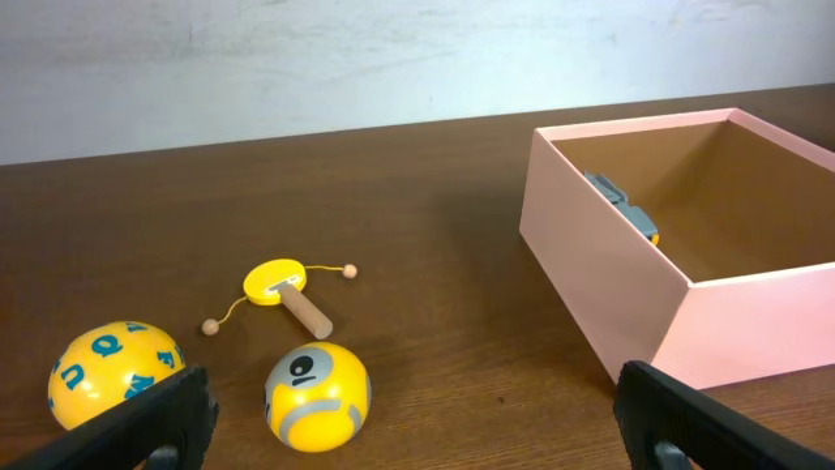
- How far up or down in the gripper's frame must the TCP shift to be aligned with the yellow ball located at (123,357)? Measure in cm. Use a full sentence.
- For the arm to point straight at the yellow ball located at (123,357), its up/down shift in the gripper's frame is 8.4 cm down.
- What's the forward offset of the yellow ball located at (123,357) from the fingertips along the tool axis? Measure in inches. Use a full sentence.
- Projected onto the approach axis, the distance from the fingertips to the yellow ball located at (123,357) comes to 4.0 in.
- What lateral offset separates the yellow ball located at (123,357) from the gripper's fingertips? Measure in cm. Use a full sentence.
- The horizontal offset in the image from the tool tip to the yellow ball located at (123,357) is 15.7 cm to the left.
